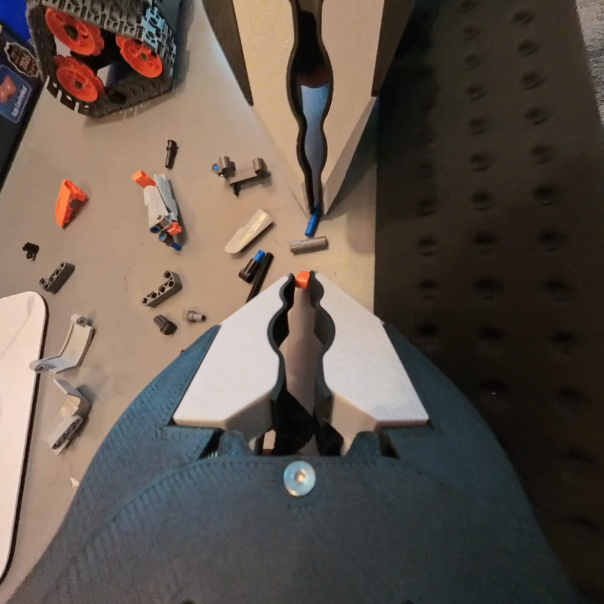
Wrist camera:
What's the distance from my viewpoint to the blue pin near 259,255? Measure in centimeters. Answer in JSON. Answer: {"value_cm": 17.1}
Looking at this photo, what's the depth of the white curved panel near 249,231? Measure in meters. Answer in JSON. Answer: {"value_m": 0.177}
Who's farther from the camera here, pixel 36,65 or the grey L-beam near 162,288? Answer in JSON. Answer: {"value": "pixel 36,65"}
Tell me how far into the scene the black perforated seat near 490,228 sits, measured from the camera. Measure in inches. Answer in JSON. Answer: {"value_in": 4.7}
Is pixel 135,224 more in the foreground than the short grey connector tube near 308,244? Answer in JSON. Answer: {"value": false}
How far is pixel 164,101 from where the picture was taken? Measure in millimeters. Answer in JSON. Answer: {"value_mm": 245}
